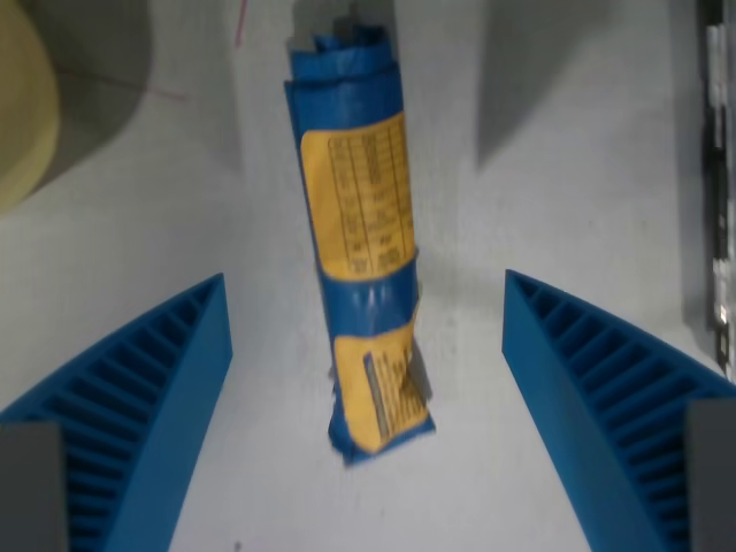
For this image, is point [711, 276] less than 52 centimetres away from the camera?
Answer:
Yep.
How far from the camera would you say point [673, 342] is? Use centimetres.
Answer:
27.4 centimetres.
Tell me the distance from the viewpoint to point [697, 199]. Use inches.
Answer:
9.8 inches.
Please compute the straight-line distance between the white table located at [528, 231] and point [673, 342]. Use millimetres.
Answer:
76 millimetres.
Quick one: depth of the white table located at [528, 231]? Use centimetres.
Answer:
25.4 centimetres.
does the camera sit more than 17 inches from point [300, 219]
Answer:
Nope.
